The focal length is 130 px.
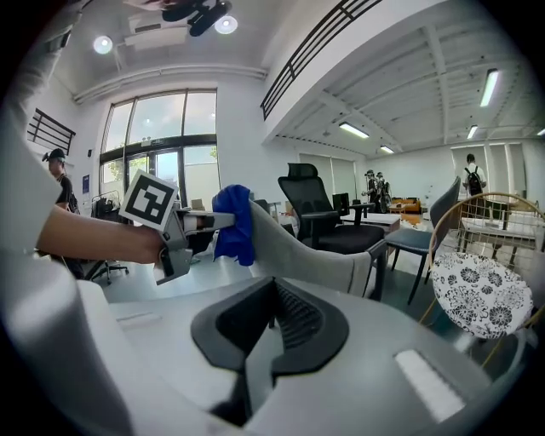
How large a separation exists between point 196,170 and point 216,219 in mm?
3505

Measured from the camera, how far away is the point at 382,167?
416.6 centimetres

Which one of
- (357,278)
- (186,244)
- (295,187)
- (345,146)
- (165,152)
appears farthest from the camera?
(345,146)

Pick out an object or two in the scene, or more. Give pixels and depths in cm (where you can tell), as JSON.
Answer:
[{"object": "blue cloth", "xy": [233, 223], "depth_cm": 24.7}, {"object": "black office chair", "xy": [319, 209]}]

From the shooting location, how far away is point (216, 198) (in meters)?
0.26

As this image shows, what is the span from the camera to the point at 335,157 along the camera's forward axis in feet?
14.17

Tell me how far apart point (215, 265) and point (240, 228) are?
170.1 cm

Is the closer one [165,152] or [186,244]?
[186,244]

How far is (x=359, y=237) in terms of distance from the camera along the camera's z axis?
29.69 inches

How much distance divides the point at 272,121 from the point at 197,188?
7.894 feet

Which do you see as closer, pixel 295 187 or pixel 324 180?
pixel 295 187

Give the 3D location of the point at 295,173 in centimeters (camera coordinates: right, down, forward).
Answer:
(18.6, -38.6, 111.8)

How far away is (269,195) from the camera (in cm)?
341.8

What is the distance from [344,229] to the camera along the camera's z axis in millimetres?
995

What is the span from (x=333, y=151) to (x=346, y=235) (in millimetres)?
4564

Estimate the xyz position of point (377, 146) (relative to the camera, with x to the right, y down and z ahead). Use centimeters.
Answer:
(396.2, -265.9, 379.2)

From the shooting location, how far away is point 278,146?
133.46 inches

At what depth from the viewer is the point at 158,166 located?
2.48m
